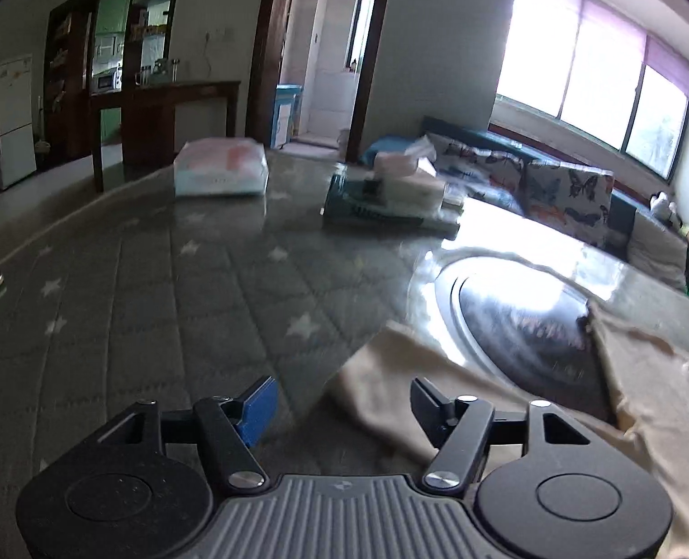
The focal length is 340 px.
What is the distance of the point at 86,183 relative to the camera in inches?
78.02

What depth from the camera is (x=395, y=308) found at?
0.261 m

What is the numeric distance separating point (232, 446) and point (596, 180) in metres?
2.219

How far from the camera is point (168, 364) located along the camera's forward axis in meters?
0.177

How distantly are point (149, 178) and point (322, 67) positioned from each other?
3.934 m

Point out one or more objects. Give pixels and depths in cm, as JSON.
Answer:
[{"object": "sleeve", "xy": [388, 373], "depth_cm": 19.1}]

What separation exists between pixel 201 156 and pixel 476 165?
5.499 ft

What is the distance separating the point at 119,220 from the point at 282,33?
2289 mm

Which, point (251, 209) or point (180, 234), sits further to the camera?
point (251, 209)

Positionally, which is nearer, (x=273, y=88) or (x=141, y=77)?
(x=141, y=77)

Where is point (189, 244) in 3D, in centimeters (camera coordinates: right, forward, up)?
(-14.7, 29.3, 3.5)

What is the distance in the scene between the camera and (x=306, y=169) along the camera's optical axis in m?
0.546

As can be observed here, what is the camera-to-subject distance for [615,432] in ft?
0.559

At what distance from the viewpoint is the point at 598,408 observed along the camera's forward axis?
19.8 centimetres

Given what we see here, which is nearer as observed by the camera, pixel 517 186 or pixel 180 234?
pixel 180 234

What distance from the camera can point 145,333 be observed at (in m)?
0.194

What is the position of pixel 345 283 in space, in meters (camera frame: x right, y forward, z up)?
(0.001, 0.279, -0.003)

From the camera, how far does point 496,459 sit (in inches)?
5.68
